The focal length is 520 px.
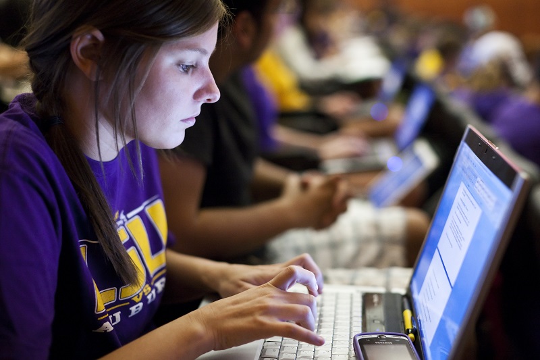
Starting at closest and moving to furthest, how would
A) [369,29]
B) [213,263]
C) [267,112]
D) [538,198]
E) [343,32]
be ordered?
[213,263] < [538,198] < [267,112] < [343,32] < [369,29]

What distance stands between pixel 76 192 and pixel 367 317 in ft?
1.70

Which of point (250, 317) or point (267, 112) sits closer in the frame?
point (250, 317)

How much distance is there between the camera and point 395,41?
7078 mm

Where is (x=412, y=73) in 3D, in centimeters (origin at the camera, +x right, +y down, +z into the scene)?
(88, -65, 319)

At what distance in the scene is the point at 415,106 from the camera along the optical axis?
2594mm

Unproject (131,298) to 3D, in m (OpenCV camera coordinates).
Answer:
(-0.23, 0.19, 0.84)

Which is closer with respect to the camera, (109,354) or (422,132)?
(109,354)

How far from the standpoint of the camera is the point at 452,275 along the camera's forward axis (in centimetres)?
67

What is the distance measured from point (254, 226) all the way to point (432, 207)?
2.66 feet

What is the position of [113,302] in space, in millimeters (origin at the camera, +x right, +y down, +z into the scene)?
(-245, 192, 807)

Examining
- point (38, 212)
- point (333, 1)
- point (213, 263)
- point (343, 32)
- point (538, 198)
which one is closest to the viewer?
point (38, 212)

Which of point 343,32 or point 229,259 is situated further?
point 343,32

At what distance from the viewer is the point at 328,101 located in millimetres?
3844

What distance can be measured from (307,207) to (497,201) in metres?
0.89

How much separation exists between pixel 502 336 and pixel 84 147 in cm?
140

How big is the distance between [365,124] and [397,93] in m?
0.49

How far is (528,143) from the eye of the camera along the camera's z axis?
2.46 m

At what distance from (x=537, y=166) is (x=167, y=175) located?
1893mm

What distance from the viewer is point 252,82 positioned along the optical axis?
199cm

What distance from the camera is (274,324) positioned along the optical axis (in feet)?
2.26

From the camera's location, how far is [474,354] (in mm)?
1043

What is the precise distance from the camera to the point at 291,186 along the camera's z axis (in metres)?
1.65
